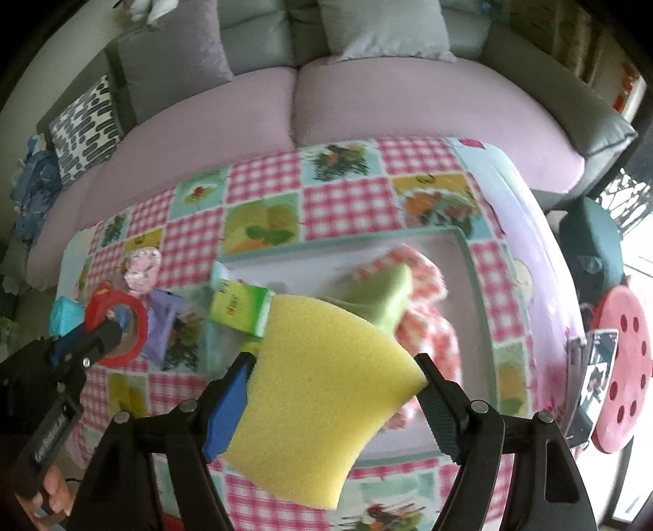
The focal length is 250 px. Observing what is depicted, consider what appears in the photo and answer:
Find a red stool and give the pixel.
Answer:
(620, 380)

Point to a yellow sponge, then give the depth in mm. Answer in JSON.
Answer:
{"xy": [323, 392], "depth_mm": 98}

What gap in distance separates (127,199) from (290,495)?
657 mm

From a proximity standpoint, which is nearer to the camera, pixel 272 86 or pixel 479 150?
pixel 479 150

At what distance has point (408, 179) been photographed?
318mm

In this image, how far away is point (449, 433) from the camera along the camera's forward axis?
0.069m

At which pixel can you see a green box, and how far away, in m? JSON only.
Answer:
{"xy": [241, 306], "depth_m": 0.234}

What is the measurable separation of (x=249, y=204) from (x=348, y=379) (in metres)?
0.318

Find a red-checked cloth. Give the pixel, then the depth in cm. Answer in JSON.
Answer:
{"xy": [425, 323], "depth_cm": 21.5}

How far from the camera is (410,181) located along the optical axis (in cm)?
31.6

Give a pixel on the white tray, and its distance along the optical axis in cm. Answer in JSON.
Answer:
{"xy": [466, 263], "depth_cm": 24.5}

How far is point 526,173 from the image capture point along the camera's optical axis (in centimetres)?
41.1

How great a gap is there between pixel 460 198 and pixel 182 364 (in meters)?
0.430

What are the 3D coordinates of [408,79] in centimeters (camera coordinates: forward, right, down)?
(42.6, 18.7, -50.3)

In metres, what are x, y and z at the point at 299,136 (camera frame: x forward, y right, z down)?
(0.429, -0.062, -0.299)

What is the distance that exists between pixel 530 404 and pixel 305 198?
1.295 ft

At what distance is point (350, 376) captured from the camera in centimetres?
9.7

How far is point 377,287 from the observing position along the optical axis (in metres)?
0.211

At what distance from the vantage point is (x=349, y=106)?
410mm

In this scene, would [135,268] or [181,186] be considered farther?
[181,186]

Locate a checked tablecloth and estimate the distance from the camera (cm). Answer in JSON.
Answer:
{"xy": [347, 204], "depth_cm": 31.7}

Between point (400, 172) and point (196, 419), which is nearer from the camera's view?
point (196, 419)

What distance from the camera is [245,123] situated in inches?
17.40
